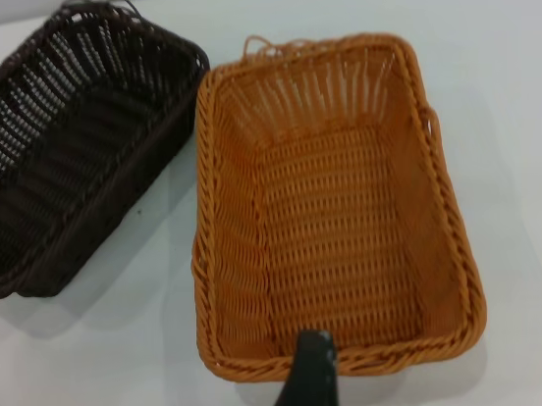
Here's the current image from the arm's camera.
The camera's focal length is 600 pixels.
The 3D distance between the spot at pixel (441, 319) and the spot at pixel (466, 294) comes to 4.6 centimeters.
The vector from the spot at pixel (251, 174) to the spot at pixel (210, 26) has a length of 24.1 centimeters.
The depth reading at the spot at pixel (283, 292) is 52.9 centimeters.
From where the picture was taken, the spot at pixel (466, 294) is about 41.1 centimeters away.
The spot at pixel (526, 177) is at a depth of 55.1 centimeters.
